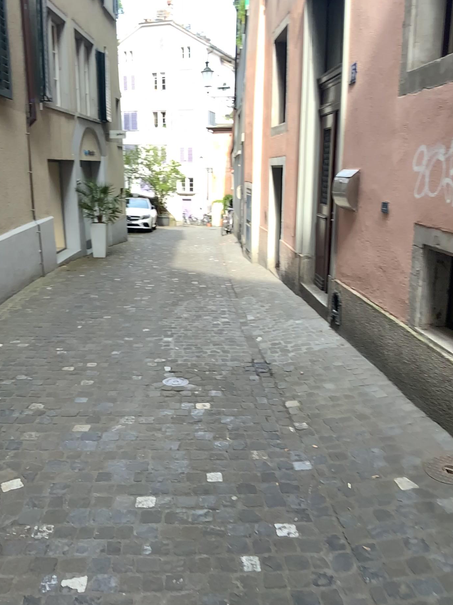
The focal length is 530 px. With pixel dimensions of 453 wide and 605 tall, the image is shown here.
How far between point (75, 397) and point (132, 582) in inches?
68.3

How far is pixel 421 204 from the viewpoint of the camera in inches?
128

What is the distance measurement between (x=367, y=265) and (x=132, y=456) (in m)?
2.47

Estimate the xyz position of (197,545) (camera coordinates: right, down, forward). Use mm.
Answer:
(-119, 972, 2131)

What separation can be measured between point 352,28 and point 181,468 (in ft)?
13.0

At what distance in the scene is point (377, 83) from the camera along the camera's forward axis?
3989 mm

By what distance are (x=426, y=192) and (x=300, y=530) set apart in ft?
6.84

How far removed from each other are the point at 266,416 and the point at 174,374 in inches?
36.4

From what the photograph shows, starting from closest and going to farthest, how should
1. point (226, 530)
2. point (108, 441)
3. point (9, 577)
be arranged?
point (9, 577) → point (226, 530) → point (108, 441)

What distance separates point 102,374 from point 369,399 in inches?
74.7

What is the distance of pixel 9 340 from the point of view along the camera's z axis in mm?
4593

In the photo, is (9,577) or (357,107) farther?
(357,107)

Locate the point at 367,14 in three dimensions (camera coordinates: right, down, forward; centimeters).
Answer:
(113, -232, 420)

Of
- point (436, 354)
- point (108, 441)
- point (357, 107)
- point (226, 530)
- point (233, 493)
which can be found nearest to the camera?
point (226, 530)

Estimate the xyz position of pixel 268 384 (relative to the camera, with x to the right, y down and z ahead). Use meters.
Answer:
(0.30, 0.59, 3.79)

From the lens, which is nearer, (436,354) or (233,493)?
(233,493)

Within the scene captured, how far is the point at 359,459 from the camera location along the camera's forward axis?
2.77 meters

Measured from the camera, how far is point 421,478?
2.56 meters

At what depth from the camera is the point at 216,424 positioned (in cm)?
318

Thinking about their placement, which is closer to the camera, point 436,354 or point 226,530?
point 226,530

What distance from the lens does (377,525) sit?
7.42 ft

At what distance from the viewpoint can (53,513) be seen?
229cm

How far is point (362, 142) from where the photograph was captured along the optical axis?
4.36m
